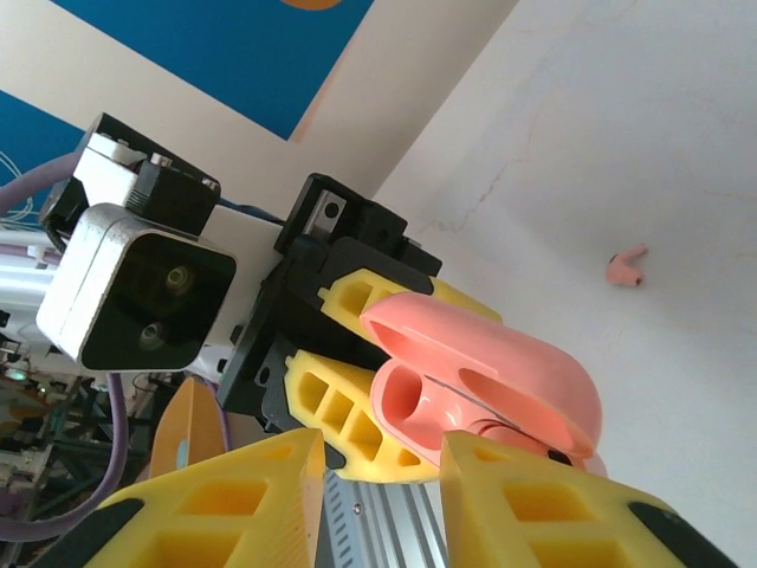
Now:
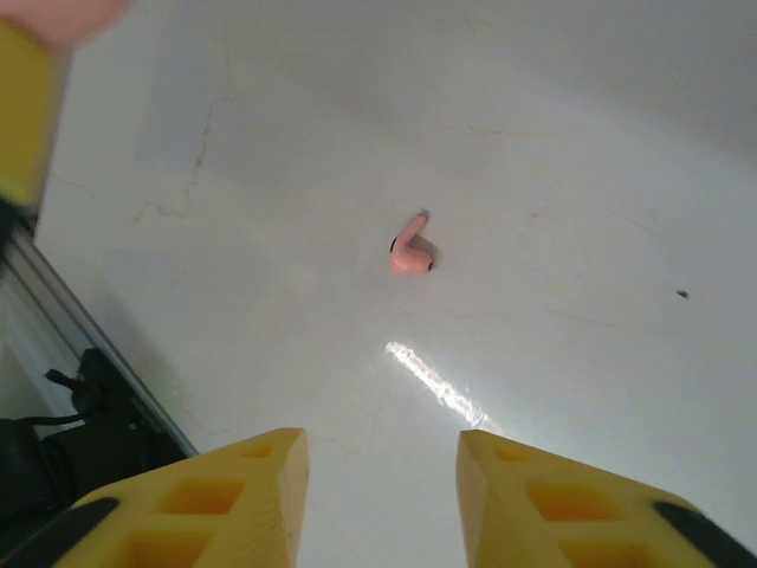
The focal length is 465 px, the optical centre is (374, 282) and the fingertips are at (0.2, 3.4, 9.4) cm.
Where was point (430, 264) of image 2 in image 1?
[639, 280]
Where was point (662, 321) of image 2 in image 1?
out of view
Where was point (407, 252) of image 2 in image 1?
[622, 267]
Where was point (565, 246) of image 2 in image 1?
out of view
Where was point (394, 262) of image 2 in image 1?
[609, 271]
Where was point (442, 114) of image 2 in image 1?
[683, 179]
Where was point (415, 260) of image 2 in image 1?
[627, 274]
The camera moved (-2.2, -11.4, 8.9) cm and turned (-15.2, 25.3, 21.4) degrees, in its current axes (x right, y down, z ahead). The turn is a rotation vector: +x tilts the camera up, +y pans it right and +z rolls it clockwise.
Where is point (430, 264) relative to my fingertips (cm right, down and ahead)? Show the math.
In image 1: (639, 280)
Lens distortion: small
Corrected for the turn = (639, 280) rotated by (15.2, -25.3, -21.4) degrees = (381, 108)
Disparity in y = 108 − 264 = -156 px
Pixels from centre = 108 − 282 = -174 px
Depth = (focal length × move down − pixels from centre × move ahead) / disparity = (465 × (-11.4) − (-174) × 8.9) / (-156) = (-5301 − (-1548.6)) / (-156) = -3752.4 / (-156) = 24.1 cm
Right of the camera = (x − centre x) × depth / focal length = (430 − 374) × 24.1 / 465 = 2.9 cm
Down from the camera = (y − centre y) × depth / focal length = (264 − 282) × 24.1 / 465 = -0.9 cm
Offset = (right, down, depth) − fingertips = (2.9, -0.9, 24.1) − (0.2, 3.4, 9.4) = (2.7, -4.3, 14.7) cm
Between the fingers? no
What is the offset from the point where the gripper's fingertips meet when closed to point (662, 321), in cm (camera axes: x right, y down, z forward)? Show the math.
In image 1: out of view, so can't triangulate
Estimated depth ≈ 18.7 cm
Right of the camera = (x − centre x) × depth / focal length = (662 − 374) × 18.7 / 465 = 11.6 cm
Down from the camera = (y − centre y) × depth / focal length = (321 − 282) × 18.7 / 465 = 1.6 cm
Offset = (right, down, depth) − fingertips = (11.6, 1.6, 18.7) − (0.2, 3.4, 9.4) = (11.4, -1.8, 9.3) cm
Between the fingers? no
